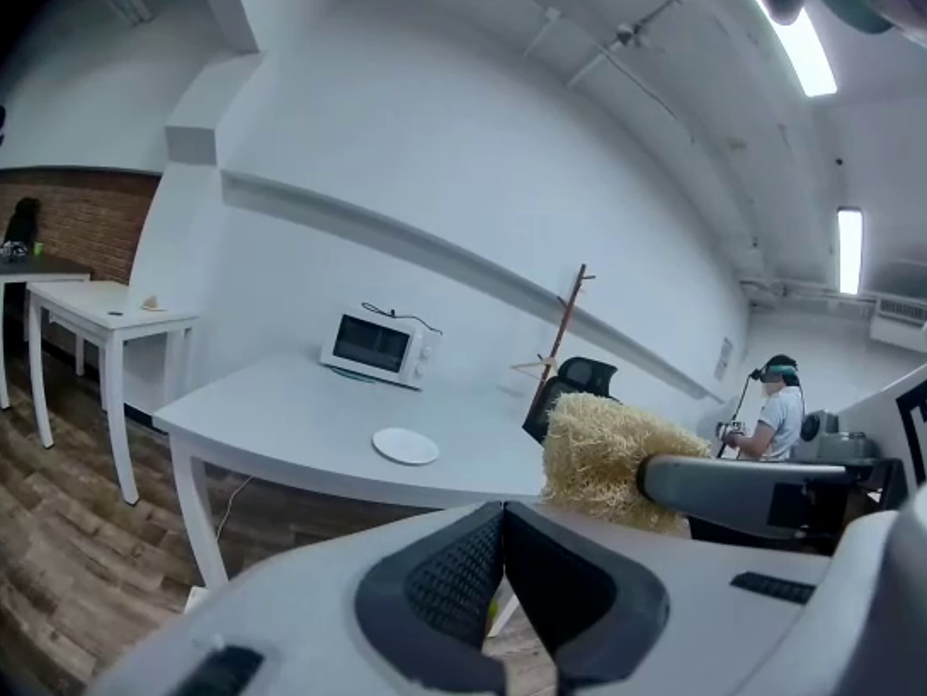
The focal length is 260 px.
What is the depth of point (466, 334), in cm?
156.1
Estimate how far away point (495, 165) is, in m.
1.240
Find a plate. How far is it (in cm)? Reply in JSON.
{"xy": [409, 444], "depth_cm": 56.7}
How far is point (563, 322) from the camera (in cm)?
158.7
